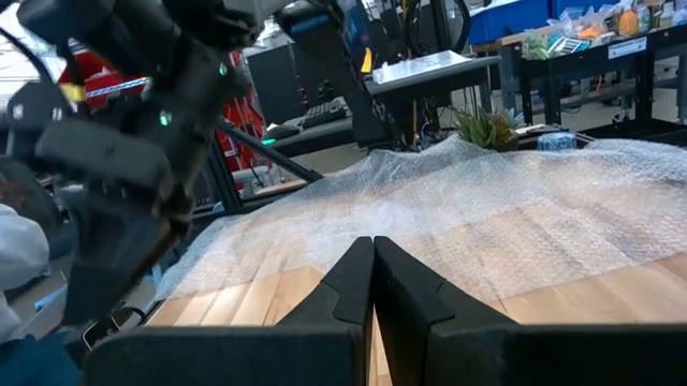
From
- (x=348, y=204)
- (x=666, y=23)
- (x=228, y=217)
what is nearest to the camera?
(x=348, y=204)

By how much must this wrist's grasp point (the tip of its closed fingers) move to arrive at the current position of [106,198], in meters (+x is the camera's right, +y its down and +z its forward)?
(-0.148, -0.016, 0.092)

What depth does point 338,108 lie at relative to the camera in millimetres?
862

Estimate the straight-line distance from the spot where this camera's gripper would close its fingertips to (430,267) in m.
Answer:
0.31

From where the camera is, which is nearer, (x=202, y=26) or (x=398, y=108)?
(x=202, y=26)

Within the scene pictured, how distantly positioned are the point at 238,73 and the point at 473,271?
0.30 meters

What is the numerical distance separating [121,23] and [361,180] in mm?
562

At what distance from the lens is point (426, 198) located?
574 mm

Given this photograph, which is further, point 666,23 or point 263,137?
point 666,23

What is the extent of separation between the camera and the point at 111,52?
0.743 feet

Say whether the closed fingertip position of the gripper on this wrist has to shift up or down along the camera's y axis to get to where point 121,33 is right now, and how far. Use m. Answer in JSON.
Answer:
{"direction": "up", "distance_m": 0.120}

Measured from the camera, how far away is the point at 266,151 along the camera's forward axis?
0.74 m

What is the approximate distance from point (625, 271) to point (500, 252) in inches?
4.36

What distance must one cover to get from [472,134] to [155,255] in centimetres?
63.8

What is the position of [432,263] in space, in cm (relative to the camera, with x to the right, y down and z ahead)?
(10.4, 8.0, 40.4)

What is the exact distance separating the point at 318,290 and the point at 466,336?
0.03 m

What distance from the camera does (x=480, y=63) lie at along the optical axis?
2.344 feet

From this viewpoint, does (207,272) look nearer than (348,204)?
Yes

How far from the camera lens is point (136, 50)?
0.750ft

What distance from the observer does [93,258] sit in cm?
20.4

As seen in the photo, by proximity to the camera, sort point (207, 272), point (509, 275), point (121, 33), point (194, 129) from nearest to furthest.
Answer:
point (121, 33) < point (194, 129) < point (509, 275) < point (207, 272)

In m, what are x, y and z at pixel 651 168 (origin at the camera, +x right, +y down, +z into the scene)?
(0.422, -0.035, 0.471)

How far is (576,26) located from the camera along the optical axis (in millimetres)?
1400

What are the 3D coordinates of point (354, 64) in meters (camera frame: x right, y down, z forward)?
(0.020, -0.218, 0.583)

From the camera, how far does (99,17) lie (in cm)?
20.7

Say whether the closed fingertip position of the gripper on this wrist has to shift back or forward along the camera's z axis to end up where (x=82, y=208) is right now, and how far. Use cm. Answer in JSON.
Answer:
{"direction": "forward", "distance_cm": 8.8}

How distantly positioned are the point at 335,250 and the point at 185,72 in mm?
314
